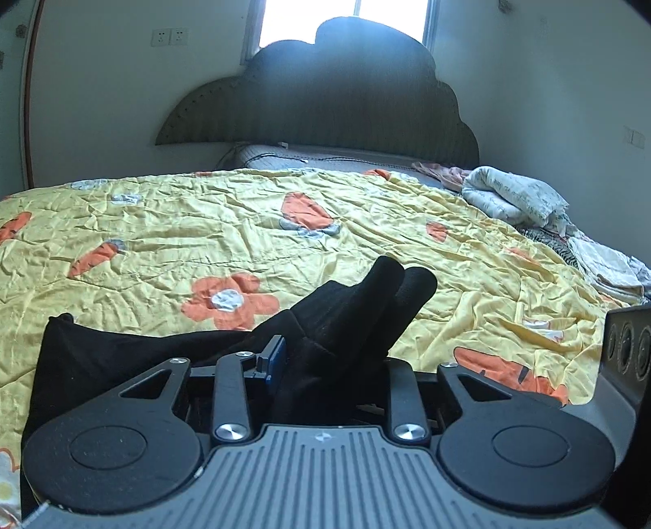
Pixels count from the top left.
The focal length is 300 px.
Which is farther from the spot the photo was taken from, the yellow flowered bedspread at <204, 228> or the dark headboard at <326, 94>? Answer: The dark headboard
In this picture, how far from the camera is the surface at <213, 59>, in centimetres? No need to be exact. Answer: About 108 cm
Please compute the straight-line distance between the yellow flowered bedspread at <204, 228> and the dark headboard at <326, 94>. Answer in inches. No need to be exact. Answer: About 49 in
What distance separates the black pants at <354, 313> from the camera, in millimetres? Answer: About 96 mm
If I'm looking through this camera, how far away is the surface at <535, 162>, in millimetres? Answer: About 1457 mm
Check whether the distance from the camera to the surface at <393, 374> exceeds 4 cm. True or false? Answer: True
